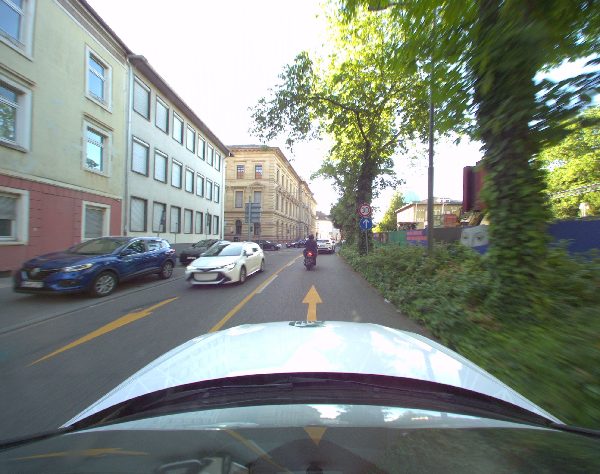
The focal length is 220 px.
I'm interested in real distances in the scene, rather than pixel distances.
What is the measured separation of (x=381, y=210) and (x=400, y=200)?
67.1m

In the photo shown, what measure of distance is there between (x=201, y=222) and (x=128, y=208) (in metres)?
8.62

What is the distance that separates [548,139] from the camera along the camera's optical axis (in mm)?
2517

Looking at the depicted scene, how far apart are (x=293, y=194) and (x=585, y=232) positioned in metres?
49.0

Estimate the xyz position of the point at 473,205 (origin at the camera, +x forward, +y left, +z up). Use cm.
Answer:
(333, -251, 44)

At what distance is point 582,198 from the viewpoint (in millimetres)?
28335

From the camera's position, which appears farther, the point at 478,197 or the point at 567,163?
the point at 567,163

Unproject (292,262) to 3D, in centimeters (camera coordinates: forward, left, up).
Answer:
(1421, 76, -165)

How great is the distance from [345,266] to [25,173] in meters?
13.1

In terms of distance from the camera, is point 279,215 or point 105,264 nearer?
point 105,264

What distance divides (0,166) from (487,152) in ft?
43.1

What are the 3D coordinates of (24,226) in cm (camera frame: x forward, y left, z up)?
(797, 993, 31)

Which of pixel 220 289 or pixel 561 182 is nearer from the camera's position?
pixel 220 289

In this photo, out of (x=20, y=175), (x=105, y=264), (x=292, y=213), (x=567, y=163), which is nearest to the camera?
(x=105, y=264)

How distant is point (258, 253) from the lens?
9.77m

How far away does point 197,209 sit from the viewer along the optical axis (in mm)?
20382

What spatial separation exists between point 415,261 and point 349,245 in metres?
13.9

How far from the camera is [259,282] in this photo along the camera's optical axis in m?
7.65

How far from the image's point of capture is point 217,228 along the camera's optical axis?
25.0 meters

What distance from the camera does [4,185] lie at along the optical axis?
290 inches

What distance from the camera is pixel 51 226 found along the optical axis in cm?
882

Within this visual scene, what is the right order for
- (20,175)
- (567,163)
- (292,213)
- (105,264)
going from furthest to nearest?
(292,213), (567,163), (20,175), (105,264)

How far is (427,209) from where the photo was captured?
22.6ft
